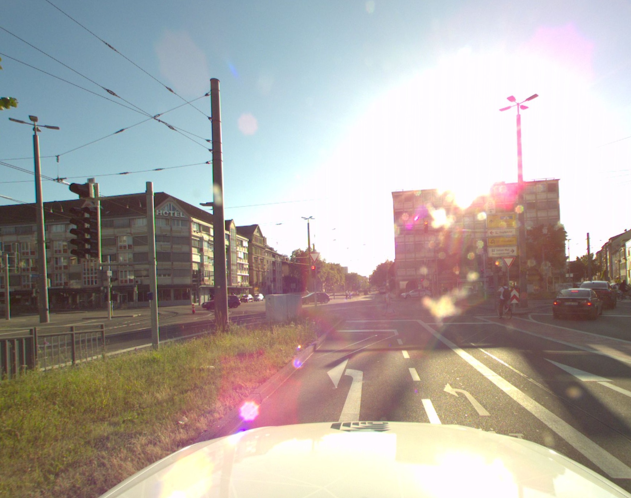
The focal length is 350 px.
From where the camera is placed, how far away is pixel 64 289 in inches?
2711

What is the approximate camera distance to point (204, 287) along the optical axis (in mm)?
71618

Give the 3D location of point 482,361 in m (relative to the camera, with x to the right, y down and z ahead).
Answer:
(3.48, 2.28, 6.74)

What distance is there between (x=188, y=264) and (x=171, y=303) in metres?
7.77

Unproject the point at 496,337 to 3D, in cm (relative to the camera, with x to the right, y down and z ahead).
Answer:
(555, 265, 994)

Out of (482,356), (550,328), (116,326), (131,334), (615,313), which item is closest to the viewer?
(482,356)

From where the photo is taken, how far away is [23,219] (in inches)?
2962

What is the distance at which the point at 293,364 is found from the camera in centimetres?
671

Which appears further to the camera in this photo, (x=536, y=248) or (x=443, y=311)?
(x=536, y=248)

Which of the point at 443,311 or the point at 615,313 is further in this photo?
the point at 443,311

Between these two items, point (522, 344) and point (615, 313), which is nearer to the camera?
point (522, 344)

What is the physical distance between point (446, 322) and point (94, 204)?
13333 mm

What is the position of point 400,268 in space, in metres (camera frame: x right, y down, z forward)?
(16.04, 3.57, 64.22)

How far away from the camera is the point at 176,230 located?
223 ft

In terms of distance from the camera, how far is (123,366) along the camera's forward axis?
696 cm

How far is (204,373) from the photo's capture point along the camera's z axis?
628cm

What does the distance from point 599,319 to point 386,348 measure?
12184 mm

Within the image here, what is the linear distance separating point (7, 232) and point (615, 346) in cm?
9193

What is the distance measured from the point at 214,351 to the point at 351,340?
12.9 feet

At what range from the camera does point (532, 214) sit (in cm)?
5919

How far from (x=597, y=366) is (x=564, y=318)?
436 inches

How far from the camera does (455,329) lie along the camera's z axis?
12185 mm

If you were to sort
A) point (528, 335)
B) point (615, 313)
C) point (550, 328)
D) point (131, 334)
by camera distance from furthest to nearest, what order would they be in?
point (615, 313) → point (131, 334) → point (550, 328) → point (528, 335)
